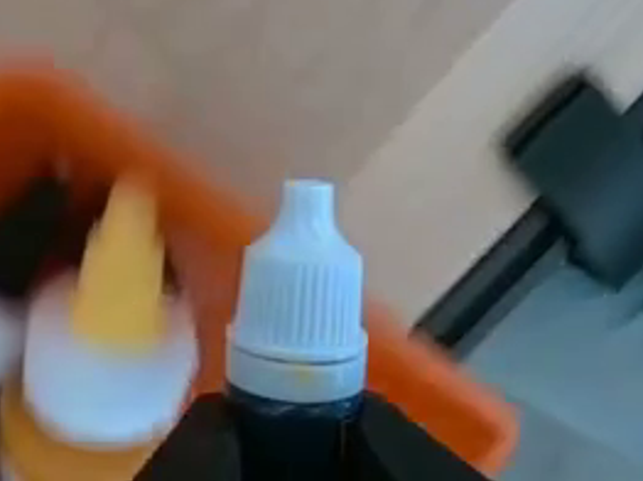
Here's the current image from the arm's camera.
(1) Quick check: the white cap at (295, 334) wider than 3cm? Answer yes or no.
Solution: No.
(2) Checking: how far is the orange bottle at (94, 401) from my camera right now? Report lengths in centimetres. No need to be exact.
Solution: That's 13cm.
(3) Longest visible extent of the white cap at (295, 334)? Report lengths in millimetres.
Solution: Estimated 26mm.
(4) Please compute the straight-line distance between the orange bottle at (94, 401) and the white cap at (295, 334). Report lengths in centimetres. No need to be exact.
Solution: It's about 5cm.
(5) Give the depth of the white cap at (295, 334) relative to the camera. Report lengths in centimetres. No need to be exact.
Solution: Maybe 9cm.
